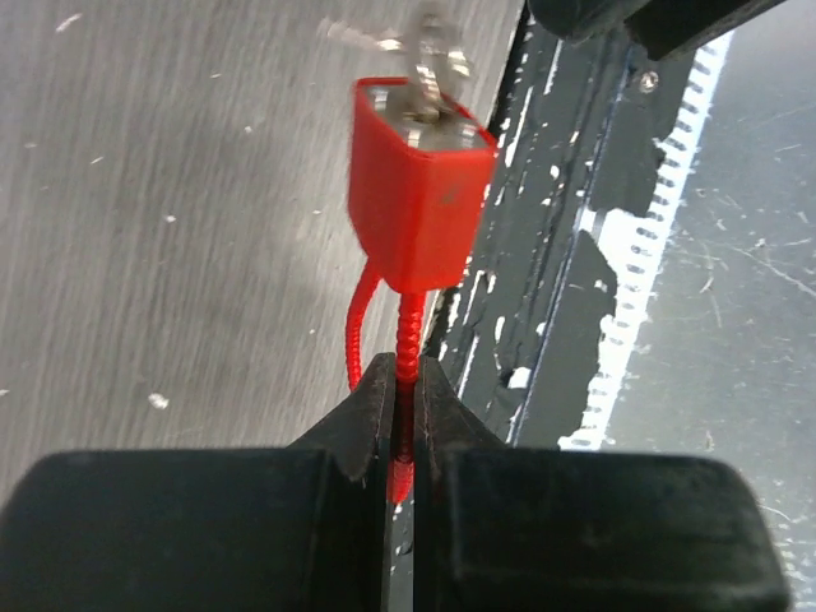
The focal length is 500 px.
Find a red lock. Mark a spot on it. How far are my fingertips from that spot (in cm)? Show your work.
Where the fingertips would meet: pixel (401, 365), depth ≈ 14.9 cm
Red lock: pixel (421, 177), depth ≈ 8.0 cm
Forward = object depth − fingertip depth = 8.0 − 14.9 = -6.9 cm
Right of the fingertips ≈ 0.4 cm
Down from the fingertips ≈ -3.8 cm
Straight-line distance = √(forward² + right² + down²) = √((-6.9)² + 0.4² + (-3.8)²) = 7.9 cm
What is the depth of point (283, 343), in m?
0.232
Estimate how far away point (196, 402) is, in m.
0.224
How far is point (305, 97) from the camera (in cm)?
21.5
